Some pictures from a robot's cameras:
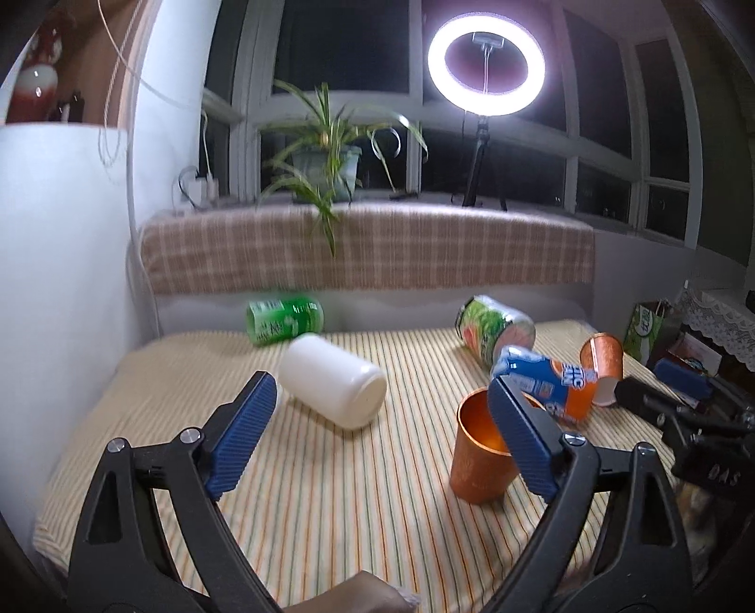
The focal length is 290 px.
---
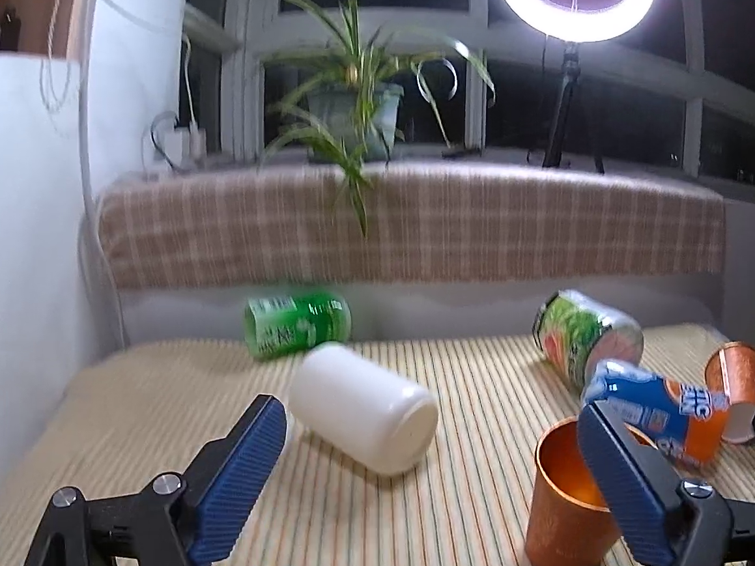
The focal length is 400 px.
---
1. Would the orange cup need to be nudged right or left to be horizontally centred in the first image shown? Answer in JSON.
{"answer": "left"}
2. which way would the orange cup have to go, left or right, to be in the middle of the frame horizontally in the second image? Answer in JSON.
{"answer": "left"}
